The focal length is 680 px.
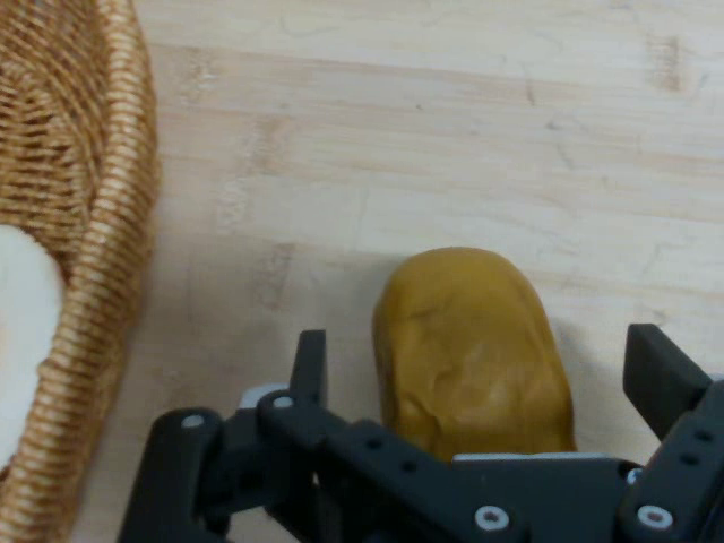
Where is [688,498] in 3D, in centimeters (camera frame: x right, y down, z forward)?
(4.6, 3.2, 9.8)

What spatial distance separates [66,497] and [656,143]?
211 millimetres

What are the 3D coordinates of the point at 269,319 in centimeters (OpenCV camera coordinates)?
(-3.1, 1.7, 23.0)

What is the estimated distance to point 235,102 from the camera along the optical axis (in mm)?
254

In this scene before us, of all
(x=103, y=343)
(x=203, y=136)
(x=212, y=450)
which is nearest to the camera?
(x=212, y=450)

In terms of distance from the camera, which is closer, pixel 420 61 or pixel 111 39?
pixel 111 39

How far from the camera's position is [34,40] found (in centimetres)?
25.3

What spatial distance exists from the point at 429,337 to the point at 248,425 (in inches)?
2.26

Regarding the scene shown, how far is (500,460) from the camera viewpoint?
0.387ft

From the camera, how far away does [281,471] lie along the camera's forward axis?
135 mm

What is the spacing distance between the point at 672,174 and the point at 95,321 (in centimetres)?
18.9

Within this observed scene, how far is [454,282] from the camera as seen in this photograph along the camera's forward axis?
18.5cm

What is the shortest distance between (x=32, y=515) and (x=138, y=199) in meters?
0.075

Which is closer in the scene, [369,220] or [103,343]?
[103,343]

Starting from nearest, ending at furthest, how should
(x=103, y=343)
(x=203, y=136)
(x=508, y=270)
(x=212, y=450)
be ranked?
(x=212, y=450) → (x=103, y=343) → (x=508, y=270) → (x=203, y=136)

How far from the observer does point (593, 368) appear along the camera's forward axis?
21.8 cm

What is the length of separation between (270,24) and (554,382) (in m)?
0.173

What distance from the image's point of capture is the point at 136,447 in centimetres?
22.1

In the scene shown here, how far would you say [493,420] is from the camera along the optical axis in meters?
0.163

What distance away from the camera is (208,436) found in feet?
0.410

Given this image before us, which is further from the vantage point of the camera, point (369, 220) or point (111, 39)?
point (369, 220)

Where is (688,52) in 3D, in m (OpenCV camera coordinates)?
(0.117, -0.078, 0.247)

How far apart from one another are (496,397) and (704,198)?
119 millimetres
